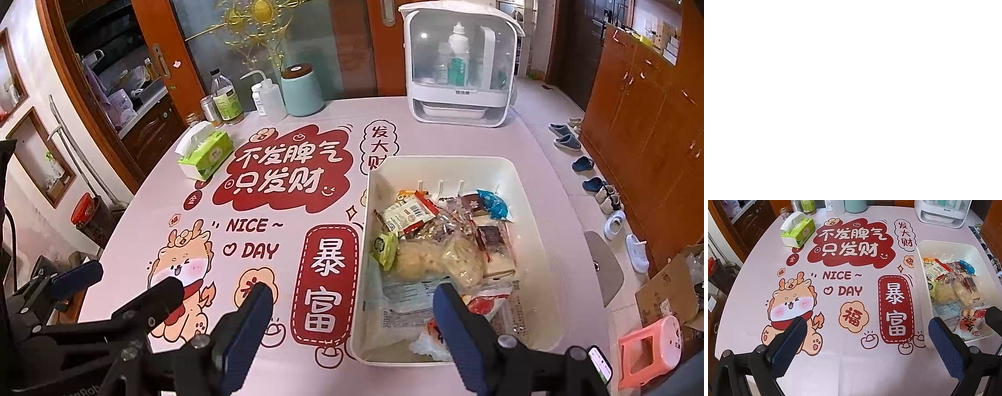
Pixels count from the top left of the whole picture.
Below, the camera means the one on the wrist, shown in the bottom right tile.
the tall red label at (895,308) camera distance	0.386 m
true width of the tall red label at (895,308)	0.097 m
the green tissue box at (797,231) distance to camera	0.508 m
the table at (857,376) depth estimate	0.284 m
